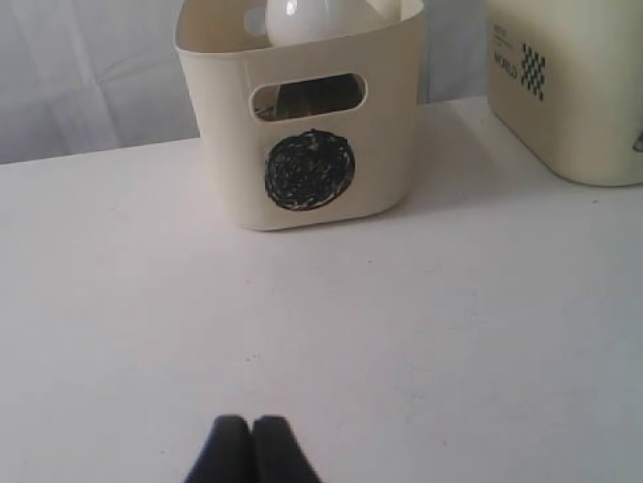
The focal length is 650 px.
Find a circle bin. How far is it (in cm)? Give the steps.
Pixel: (306, 125)
Edge pixels: (196, 115), (415, 115)
Size in the image = 415 - 196 = 219 px
True size ≈ 15.9 cm
Distance from the camera = focal length × true size / size in the image = 650 × 15.9 / 219 = 47.2 cm
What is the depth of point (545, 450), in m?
0.31
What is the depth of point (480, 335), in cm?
38.3
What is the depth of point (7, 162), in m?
0.80
